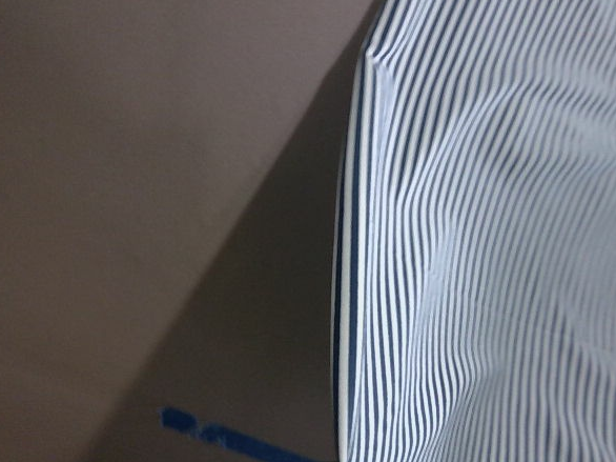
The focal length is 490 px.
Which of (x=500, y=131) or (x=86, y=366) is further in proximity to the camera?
(x=500, y=131)

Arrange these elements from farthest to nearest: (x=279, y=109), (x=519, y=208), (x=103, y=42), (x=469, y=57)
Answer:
(x=519, y=208) → (x=469, y=57) → (x=279, y=109) → (x=103, y=42)

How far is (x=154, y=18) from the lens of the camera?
0.786ft

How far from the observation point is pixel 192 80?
24.8 cm

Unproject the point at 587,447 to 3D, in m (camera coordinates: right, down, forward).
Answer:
(0.171, 0.133, 0.298)

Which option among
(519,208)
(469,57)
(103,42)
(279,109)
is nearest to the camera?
(103,42)

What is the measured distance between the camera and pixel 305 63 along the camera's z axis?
10.40 inches

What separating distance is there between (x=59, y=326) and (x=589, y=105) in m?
0.34

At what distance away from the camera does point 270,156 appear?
0.26 metres

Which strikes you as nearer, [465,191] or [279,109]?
[279,109]

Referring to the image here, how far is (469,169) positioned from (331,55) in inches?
4.15

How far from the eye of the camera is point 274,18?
10.10 inches

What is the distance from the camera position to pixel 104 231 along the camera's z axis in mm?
244

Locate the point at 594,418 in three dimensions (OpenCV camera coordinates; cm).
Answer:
(18.1, 11.8, 30.7)

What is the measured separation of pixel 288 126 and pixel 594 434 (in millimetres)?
265

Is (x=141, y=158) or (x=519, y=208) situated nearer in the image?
(x=141, y=158)

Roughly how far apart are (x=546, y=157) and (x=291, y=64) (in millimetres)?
172

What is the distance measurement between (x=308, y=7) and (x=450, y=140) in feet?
0.36

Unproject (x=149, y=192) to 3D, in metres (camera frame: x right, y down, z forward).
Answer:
(-0.080, -0.020, 0.248)

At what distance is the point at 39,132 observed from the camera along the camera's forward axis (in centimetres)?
23.0

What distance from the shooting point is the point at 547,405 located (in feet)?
1.00

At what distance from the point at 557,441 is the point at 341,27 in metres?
0.28

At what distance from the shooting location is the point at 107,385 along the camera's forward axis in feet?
0.84
